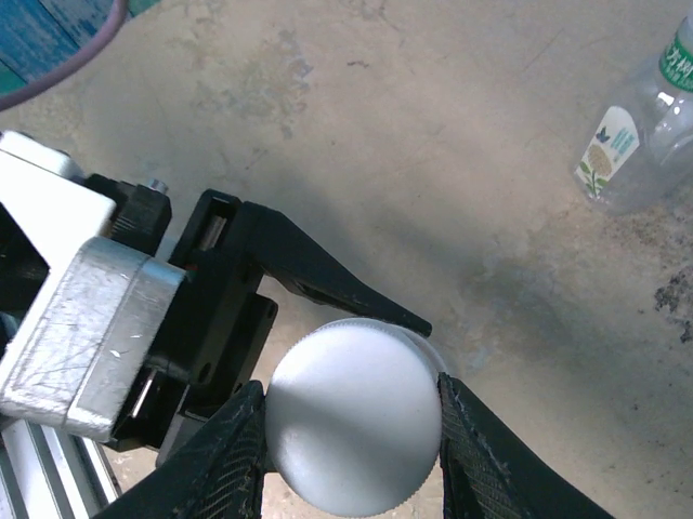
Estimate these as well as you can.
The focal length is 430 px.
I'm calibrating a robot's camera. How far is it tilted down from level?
about 66 degrees

